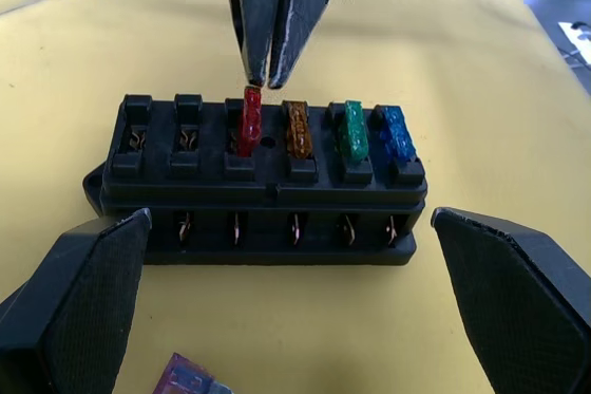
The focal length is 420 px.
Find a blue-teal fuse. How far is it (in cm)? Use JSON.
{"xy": [395, 134], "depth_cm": 12.4}
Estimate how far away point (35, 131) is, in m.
0.155
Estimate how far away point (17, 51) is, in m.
0.184
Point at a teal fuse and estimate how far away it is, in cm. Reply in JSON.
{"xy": [353, 129], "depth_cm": 12.0}
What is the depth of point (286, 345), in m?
0.115
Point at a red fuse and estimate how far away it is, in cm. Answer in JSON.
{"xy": [249, 120], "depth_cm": 11.7}
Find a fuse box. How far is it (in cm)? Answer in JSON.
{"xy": [327, 189], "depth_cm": 11.6}
